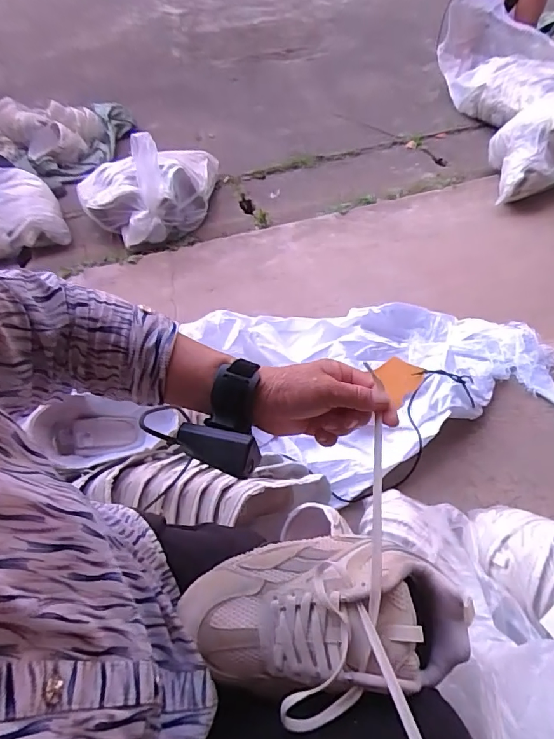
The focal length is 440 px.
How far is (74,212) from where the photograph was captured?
1695mm

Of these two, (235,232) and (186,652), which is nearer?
(186,652)

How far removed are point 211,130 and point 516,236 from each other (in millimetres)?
1408

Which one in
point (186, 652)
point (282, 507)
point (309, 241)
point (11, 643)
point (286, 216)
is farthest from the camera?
point (286, 216)

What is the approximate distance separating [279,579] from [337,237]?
1219 millimetres

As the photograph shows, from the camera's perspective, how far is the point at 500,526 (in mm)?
684

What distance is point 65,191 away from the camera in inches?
69.72

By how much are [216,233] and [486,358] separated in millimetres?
943

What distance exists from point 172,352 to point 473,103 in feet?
7.23

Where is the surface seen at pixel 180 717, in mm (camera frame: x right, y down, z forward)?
(-72, 260, 332)

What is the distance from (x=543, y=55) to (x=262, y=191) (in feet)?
4.46

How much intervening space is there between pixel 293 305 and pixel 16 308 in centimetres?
96.2

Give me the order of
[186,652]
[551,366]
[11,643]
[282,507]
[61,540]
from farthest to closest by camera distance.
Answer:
[551,366] > [282,507] > [186,652] > [61,540] > [11,643]

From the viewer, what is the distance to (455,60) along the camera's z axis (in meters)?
2.10

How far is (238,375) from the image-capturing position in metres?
0.37

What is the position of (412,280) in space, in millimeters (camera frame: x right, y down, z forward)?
(401, -263, 1319)

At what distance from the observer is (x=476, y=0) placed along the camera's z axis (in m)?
1.95

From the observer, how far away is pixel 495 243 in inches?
55.26

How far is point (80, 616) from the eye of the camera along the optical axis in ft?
0.87

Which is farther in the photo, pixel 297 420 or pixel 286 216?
pixel 286 216

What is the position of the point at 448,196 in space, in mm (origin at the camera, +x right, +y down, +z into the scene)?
(613, -620, 1589)

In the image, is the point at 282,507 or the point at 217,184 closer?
the point at 282,507

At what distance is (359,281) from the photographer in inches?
53.47
